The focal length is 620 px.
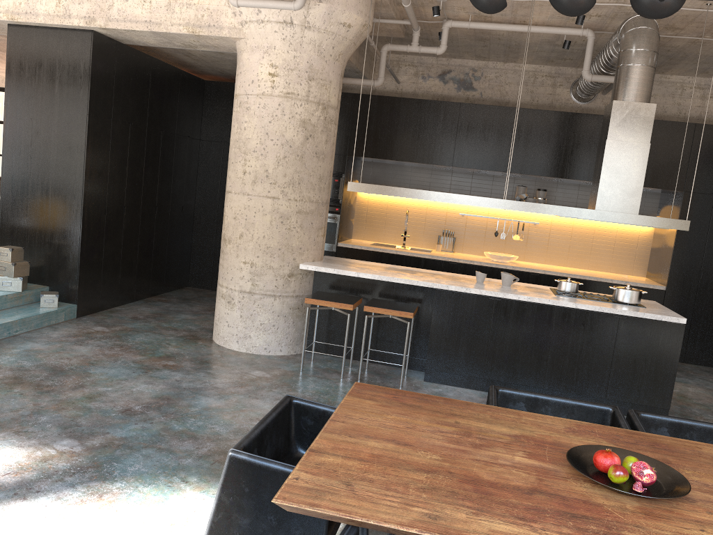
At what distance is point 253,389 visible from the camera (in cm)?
511

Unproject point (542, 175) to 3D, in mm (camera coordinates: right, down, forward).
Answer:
(2437, -1198, 8079)

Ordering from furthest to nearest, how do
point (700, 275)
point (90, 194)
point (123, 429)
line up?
point (700, 275)
point (90, 194)
point (123, 429)

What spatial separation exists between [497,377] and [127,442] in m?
3.30

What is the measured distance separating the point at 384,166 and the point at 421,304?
3.88 meters

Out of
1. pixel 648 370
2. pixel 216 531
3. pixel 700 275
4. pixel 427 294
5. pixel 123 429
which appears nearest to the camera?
pixel 216 531

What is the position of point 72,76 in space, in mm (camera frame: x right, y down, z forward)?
(-2947, -1980, 6397)

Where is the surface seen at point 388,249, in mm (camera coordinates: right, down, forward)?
(442, -248, 8610)

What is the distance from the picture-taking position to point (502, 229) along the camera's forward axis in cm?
924

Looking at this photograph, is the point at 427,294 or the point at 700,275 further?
the point at 700,275

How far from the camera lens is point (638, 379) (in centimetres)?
547

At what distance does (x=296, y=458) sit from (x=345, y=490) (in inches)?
35.3

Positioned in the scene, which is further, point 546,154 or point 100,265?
point 546,154

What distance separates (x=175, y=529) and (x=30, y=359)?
9.63ft

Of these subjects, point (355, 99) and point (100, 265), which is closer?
point (100, 265)

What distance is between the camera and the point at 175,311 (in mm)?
7572

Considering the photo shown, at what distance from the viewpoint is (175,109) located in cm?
814

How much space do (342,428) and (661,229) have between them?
24.3ft

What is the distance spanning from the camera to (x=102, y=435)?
154 inches

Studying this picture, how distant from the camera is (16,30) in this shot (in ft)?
21.2

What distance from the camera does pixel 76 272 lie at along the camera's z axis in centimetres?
662

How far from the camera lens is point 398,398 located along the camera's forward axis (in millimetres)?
2972

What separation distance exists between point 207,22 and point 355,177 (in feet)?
12.5
